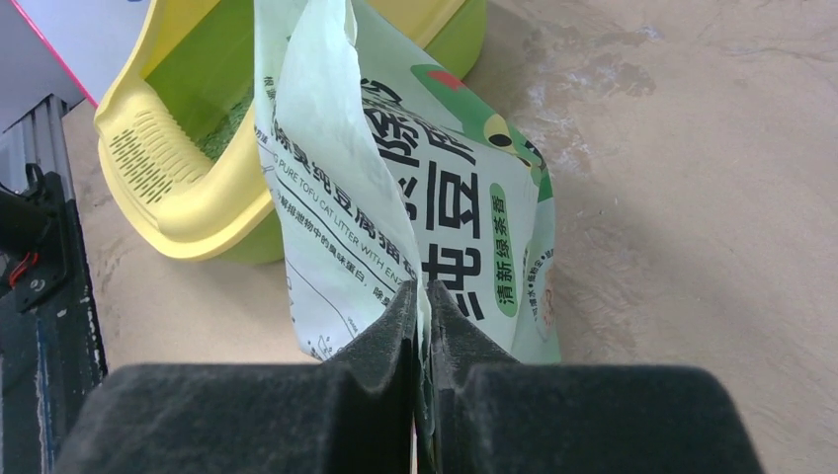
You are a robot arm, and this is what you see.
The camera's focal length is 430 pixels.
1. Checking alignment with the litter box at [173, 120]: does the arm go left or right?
Left
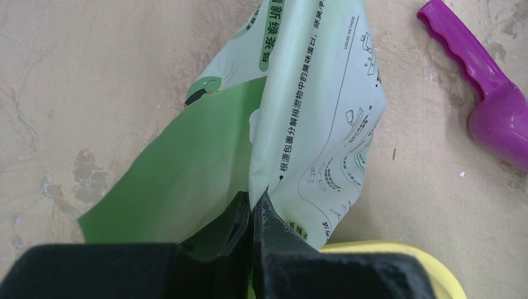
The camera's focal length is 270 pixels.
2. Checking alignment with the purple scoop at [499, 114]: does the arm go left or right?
Right
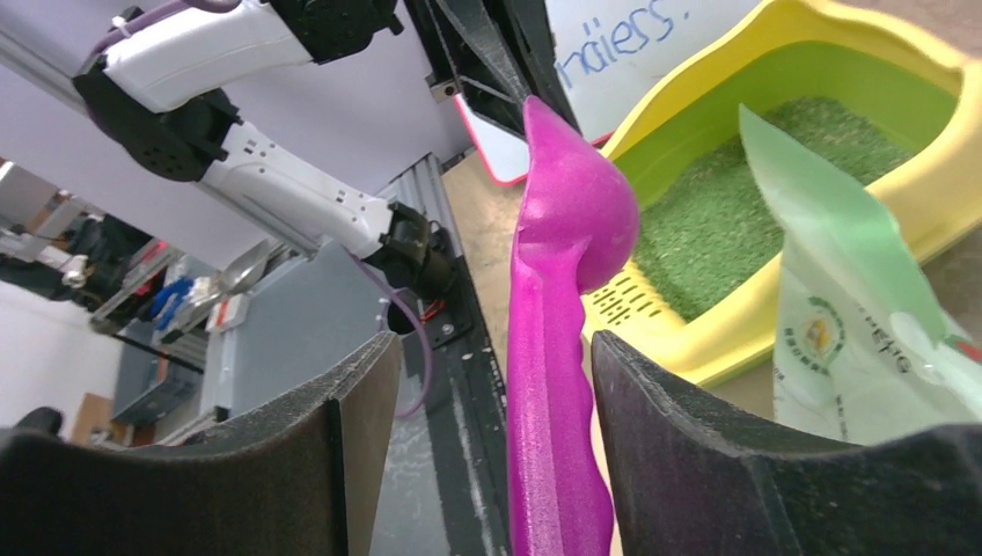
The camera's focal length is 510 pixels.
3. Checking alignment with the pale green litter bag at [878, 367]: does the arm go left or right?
Right
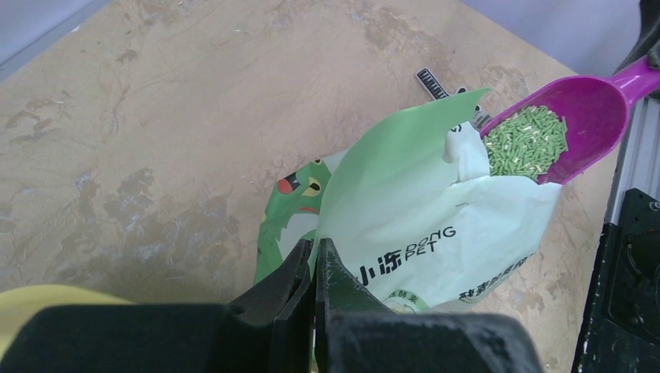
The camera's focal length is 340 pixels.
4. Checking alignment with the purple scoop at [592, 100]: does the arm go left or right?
Right
